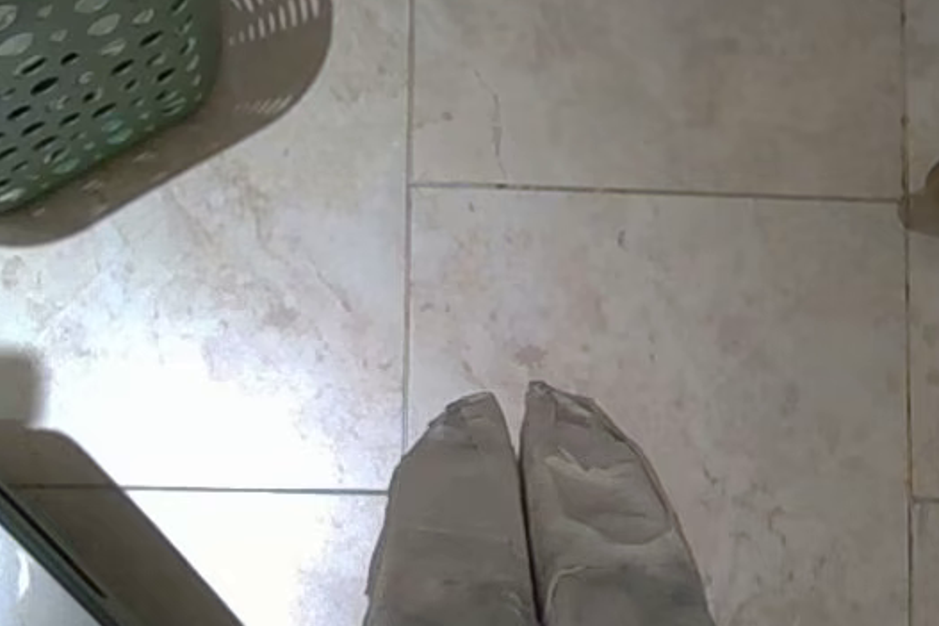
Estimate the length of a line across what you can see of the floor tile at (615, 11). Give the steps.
True span ≈ 32.0 cm
Edges: (417, 11), (898, 11)
Span in pixels = 898 − 417 = 481 px
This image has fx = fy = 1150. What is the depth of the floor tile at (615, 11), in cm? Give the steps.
Distance from the camera = focal length × true span / span in pixels = 1150 × 32.0 / 481 = 76.5 cm
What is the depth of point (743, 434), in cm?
74.1
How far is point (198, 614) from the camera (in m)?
0.721
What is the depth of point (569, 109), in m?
0.742
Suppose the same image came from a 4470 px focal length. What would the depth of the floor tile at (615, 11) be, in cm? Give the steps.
Distance from the camera = focal length × true span / span in pixels = 4470 × 32.0 / 481 = 297.4 cm
